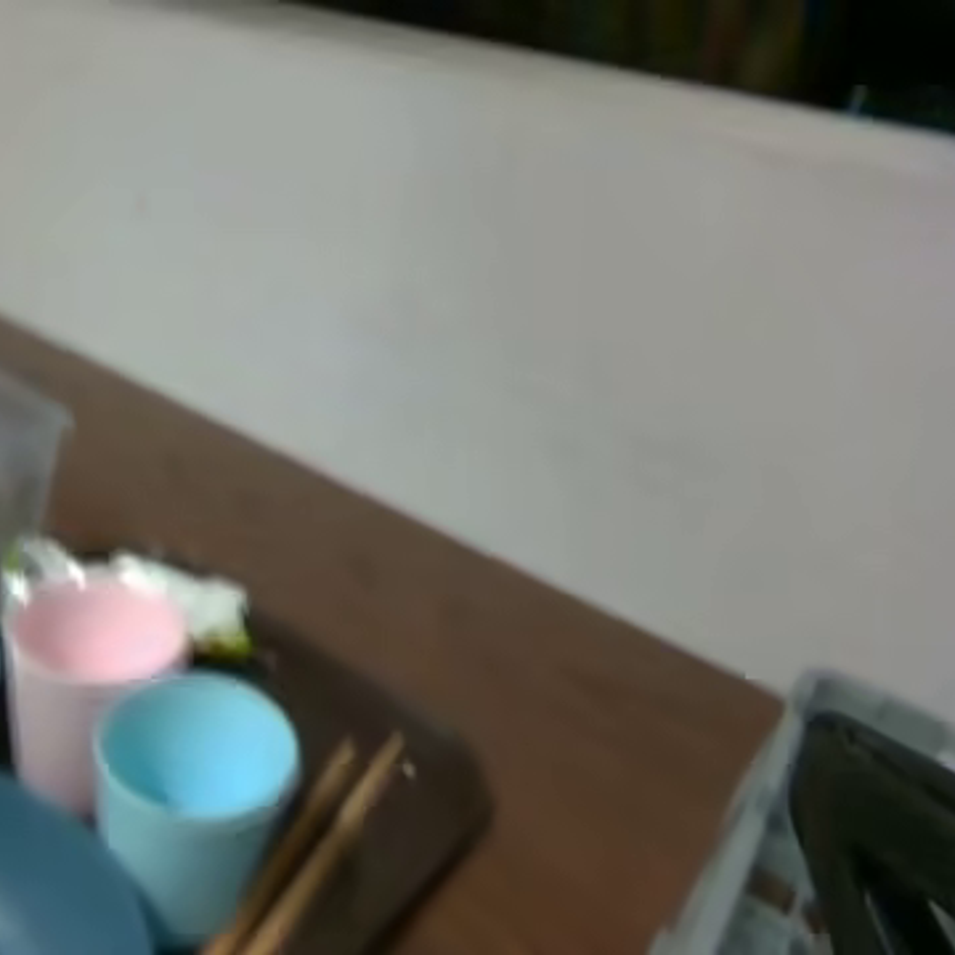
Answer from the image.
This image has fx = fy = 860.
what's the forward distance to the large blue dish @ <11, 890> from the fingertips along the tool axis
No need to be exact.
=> 15 centimetres.
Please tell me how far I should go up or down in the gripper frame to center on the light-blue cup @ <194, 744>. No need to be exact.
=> Down 18 centimetres.
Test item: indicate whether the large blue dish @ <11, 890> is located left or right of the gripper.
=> Left.
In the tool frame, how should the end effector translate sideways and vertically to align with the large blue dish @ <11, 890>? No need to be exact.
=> Left 13 centimetres / down 20 centimetres.
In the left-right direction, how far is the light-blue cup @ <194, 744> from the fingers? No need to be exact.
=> Left 7 centimetres.
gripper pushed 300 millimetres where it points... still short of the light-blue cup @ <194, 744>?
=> No.
